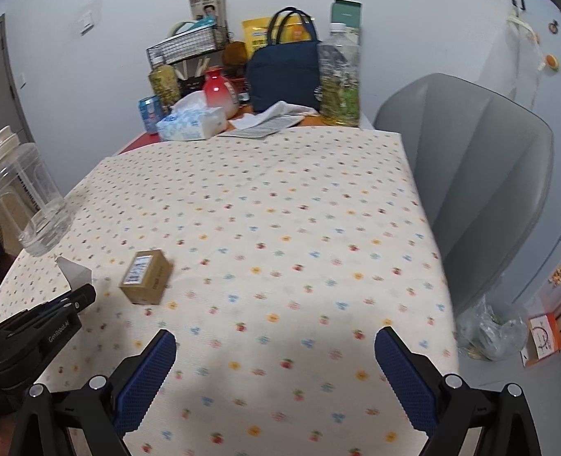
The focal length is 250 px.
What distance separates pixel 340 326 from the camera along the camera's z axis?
0.574 ft

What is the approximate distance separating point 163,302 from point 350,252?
17.8cm

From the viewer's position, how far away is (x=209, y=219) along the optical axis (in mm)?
284

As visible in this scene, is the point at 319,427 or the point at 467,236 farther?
the point at 467,236

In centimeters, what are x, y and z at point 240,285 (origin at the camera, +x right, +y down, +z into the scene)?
(-3.5, 4.9, 21.2)

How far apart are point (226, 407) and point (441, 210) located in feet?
1.993

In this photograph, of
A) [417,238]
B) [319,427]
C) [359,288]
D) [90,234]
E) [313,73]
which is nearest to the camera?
[319,427]

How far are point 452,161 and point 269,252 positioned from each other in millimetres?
512

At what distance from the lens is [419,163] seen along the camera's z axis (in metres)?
0.557

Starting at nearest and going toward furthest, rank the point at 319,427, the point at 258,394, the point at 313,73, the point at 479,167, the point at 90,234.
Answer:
the point at 319,427, the point at 258,394, the point at 90,234, the point at 479,167, the point at 313,73

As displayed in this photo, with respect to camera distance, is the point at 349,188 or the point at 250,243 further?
the point at 349,188

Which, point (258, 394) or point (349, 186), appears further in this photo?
point (349, 186)

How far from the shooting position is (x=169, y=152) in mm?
470

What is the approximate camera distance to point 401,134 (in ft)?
1.829

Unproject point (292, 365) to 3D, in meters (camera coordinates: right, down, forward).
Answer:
(0.009, 0.094, 0.156)

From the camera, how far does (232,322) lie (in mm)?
185

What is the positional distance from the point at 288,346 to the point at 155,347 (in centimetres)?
10.9

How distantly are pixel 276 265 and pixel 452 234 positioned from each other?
486 mm

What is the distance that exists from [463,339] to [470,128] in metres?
0.772

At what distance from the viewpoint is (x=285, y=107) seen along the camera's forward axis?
1.776 feet

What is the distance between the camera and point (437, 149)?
505 mm

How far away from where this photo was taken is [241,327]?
0.181m

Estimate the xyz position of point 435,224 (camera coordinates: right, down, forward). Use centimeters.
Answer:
(39.1, -2.0, 55.2)
